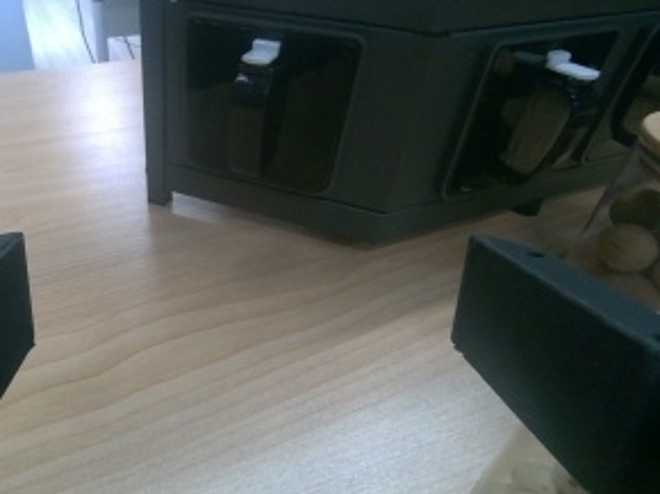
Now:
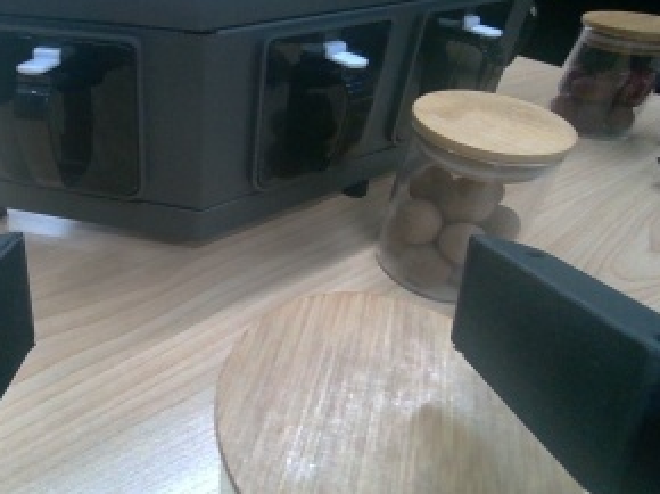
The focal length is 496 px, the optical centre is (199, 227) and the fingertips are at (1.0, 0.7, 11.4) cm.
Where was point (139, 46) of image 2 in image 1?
[365, 44]
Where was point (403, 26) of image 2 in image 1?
[627, 38]
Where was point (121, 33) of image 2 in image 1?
[349, 30]
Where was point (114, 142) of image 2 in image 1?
[309, 137]
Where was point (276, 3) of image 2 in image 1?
[508, 8]
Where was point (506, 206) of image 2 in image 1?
out of view
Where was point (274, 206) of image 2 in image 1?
[450, 216]
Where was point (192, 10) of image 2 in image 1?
[429, 11]
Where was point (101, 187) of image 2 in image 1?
[285, 181]
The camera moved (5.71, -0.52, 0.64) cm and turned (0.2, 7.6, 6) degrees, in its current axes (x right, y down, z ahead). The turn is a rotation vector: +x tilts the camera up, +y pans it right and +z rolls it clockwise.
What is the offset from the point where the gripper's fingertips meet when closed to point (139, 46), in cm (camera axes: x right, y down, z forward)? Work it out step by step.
Same point in image 1: (365, 44)
Lens distortion: small
Corrected for the turn = (365, 44) rotated by (-0.2, -7.6, -6) degrees = (276, 39)
Disparity in x = 276 - 139 = 137 px
Pixels from centre = 276 - 199 = 77 px
Depth = (focal length · move right - pixels from centre · move ahead) / disparity = (496 · 5.71 - 77 · 0.64) / 137 = (2832.16 - 49.28) / 137 = 2782.88 / 137 = 20.3 cm
Right of the camera = (x - centre x) · depth / focal length = (139 - 199) · 20.3 / 496 = -2.5 cm
Down from the camera = (y - centre y) · depth / focal length = (46 - 227) · 20.3 / 496 = -7.4 cm
Offset = (right, down, depth) - fingertips = (-2.5, -7.4, 20.3) - (1.0, 0.7, 11.4) = (-3.5, -8.1, 8.9) cm
If I closed now, would that point be between the fingertips? no
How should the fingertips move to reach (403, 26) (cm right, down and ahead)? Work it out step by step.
Same point in image 1: (627, 38)
Lens distortion: small
Corrected for the turn = (627, 38) rotated by (-0.2, -7.6, -6) degrees = (504, 21)
Disparity in x = 504 - 403 = 101 px
Pixels from centre = 504 - 199 = 305 px
Depth = (focal length · move right - pixels from centre · move ahead) / disparity = (496 · 5.71 - 305 · 0.64) / 101 = (2832.16 - 195.2) / 101 = 2636.96 / 101 = 26.1 cm
Right of the camera = (x - centre x) · depth / focal length = (403 - 199) · 26.1 / 496 = 10.7 cm
Down from the camera = (y - centre y) · depth / focal length = (26 - 227) · 26.1 / 496 = -10.6 cm
Offset = (right, down, depth) - fingertips = (10.7, -10.6, 26.1) - (1.0, 0.7, 11.4) = (9.7, -11.3, 14.7) cm
If I closed now, would that point be between the fingertips? no
